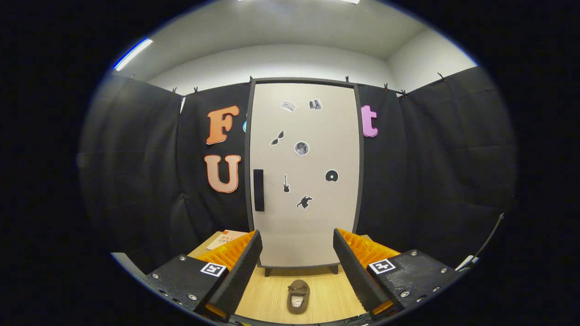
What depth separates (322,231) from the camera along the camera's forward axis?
455 millimetres

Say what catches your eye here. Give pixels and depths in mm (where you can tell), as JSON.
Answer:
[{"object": "shoe", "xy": [298, 297]}, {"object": "closed cabinet door", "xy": [304, 172], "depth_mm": 450}]

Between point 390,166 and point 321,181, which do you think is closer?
point 321,181

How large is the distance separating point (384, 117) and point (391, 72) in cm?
85.6

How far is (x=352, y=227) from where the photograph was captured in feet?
1.495

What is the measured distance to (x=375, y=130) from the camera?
106.6 cm

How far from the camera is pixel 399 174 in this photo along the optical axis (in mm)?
1035

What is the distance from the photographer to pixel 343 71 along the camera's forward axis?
3.775 ft

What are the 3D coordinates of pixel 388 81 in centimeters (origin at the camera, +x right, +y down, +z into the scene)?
(103.4, -103.2, 112.9)

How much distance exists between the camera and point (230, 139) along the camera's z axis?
1018mm

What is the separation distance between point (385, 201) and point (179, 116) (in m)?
1.950

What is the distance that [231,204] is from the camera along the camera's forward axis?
1.015 metres

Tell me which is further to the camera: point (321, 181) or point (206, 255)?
point (321, 181)

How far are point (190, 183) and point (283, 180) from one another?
0.955 m

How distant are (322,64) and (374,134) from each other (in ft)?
3.000

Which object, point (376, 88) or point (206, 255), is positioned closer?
point (206, 255)

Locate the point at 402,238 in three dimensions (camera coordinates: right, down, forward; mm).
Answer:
(1063, 803, 957)

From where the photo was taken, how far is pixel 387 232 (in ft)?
3.370
